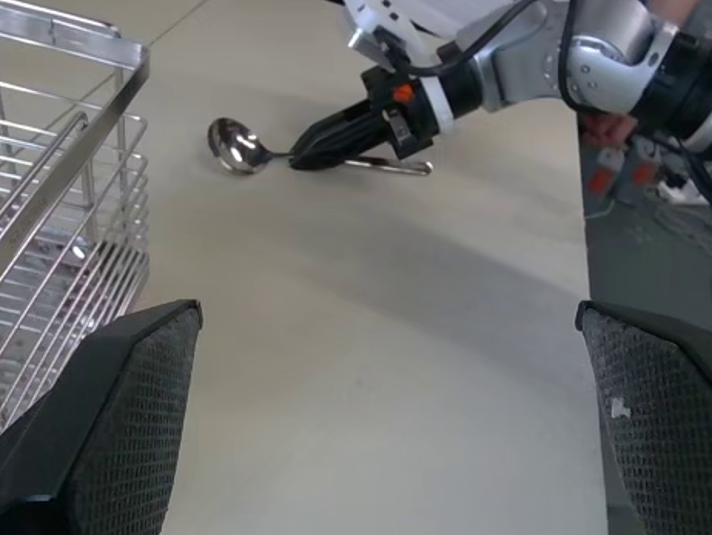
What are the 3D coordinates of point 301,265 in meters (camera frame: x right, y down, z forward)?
(-0.034, -0.001, 0.374)

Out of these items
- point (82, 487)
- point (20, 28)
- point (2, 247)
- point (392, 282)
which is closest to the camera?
point (82, 487)

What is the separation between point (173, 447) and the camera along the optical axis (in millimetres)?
87

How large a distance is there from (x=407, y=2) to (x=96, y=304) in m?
0.595

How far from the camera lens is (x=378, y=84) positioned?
40.6cm

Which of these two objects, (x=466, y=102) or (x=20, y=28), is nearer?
(x=20, y=28)

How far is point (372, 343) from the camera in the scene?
0.344 m

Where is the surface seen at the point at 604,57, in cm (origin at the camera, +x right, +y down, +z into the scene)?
(14.8, -12.5, 36.6)

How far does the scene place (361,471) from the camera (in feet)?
0.936

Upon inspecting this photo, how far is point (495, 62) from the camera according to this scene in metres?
0.400

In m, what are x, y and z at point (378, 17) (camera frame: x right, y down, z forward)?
(0.013, -0.150, 0.367)

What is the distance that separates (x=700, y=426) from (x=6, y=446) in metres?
0.078

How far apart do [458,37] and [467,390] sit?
0.767 feet

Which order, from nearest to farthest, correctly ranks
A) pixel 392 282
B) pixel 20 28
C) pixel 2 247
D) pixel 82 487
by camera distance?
pixel 82 487
pixel 2 247
pixel 20 28
pixel 392 282

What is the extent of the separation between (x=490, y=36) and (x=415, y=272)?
156 millimetres

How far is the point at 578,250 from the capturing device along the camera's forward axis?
45.9 centimetres

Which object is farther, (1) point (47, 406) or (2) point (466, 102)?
(2) point (466, 102)

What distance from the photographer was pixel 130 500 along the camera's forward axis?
7.0 cm

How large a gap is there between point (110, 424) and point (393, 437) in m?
0.252

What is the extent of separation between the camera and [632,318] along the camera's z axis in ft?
0.294

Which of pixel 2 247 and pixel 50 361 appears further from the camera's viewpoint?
pixel 50 361

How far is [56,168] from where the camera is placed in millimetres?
186

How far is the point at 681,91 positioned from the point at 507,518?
0.264 m
